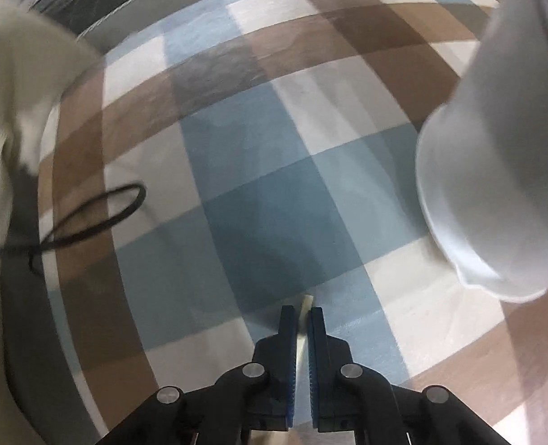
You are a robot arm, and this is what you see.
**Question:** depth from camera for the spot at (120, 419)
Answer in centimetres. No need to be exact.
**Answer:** 11

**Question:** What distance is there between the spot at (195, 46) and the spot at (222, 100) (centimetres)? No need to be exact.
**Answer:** 7

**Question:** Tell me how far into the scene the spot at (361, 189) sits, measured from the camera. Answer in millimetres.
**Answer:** 121

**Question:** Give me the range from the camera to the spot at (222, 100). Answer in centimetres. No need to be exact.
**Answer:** 14

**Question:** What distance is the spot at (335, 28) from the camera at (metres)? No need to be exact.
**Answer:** 0.15

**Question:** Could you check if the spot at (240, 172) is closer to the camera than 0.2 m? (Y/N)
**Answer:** Y.

